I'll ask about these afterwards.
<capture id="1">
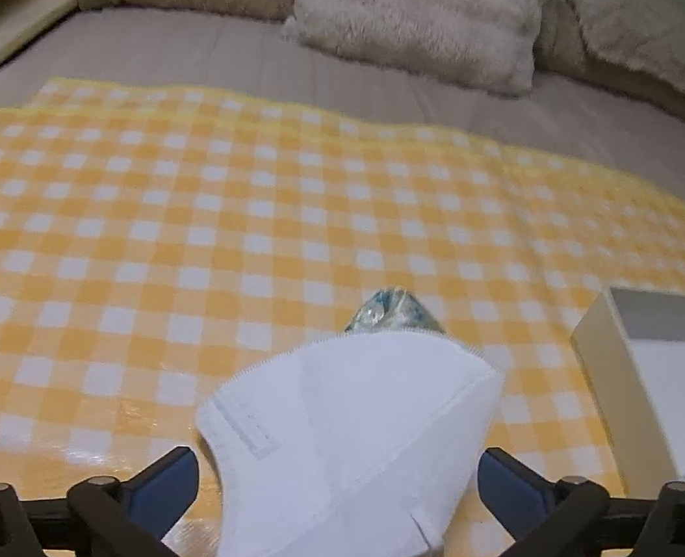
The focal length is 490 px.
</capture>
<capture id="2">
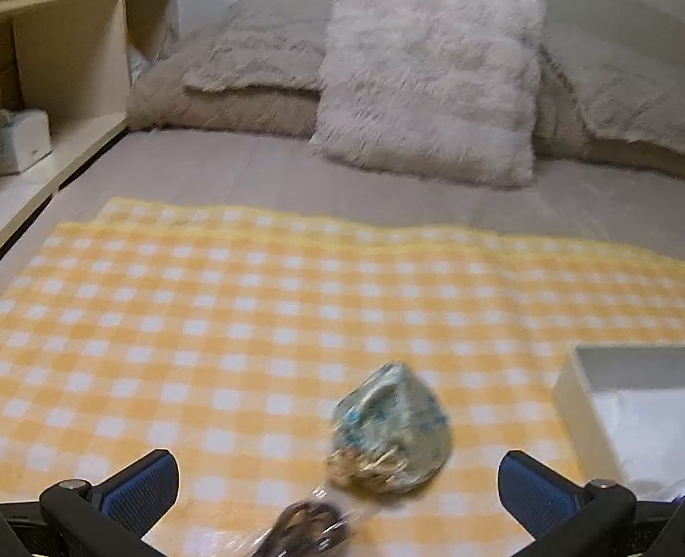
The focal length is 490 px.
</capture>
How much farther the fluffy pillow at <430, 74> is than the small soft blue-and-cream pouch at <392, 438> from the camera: 39.8 centimetres.
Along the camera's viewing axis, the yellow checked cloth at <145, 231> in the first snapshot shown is 30.2 centimetres out.
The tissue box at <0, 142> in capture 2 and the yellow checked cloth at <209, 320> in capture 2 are 48.0 centimetres apart.
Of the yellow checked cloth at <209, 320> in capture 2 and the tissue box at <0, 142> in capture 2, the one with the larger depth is the tissue box.
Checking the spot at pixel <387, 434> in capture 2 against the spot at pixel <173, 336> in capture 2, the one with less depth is the spot at pixel <387, 434> in capture 2.
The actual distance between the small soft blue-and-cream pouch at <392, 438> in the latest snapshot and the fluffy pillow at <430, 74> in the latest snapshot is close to 57.8 centimetres.
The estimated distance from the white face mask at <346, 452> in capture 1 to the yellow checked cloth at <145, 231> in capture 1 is 21.5 centimetres.
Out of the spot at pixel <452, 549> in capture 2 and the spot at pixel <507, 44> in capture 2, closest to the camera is the spot at pixel <452, 549> in capture 2.
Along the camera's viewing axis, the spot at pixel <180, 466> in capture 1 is 12.0 centimetres out.
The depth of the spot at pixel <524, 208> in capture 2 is 66.0 centimetres.
